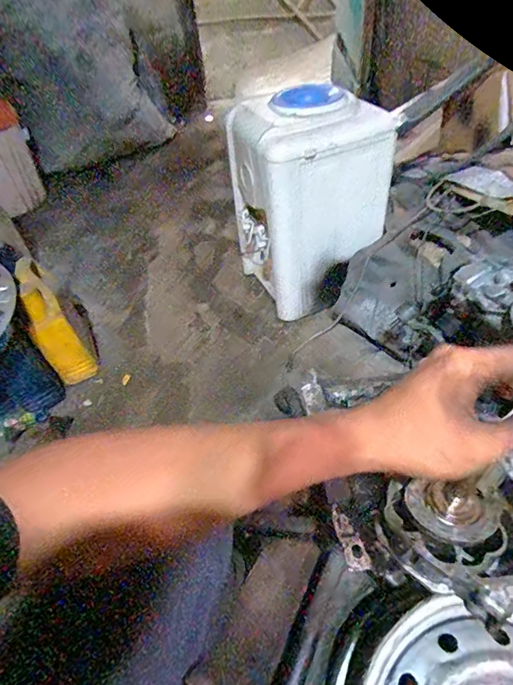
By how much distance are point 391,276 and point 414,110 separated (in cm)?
45.6

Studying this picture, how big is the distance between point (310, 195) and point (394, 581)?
2.535 feet

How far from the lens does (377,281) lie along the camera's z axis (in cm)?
105.3

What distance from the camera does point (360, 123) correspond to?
2.995 ft

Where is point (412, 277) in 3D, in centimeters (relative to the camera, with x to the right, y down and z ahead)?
(38.0, -15.8, 101.2)

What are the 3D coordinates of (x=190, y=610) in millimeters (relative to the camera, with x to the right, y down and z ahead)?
(-69, 279, 431)

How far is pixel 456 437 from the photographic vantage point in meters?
0.25

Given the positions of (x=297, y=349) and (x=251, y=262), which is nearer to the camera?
(x=297, y=349)

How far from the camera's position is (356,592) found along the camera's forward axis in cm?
63.5

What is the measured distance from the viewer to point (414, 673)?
1.581 feet

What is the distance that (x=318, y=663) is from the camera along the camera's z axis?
600 millimetres

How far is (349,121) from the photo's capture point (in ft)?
2.95

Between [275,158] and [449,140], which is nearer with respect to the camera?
[275,158]

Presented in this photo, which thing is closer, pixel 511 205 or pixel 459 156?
pixel 511 205

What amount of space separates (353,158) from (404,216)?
0.647 ft

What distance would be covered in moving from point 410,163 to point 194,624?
1105mm

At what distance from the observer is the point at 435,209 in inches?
38.74

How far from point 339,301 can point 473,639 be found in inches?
30.04

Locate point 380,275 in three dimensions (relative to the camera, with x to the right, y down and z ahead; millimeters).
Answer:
(314, -170, 1049)

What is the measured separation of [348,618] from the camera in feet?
2.07

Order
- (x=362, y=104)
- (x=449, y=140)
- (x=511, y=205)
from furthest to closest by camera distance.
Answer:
(x=449, y=140) → (x=362, y=104) → (x=511, y=205)

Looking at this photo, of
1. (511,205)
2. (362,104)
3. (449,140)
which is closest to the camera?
(511,205)

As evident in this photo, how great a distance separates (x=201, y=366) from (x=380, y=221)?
0.59 metres
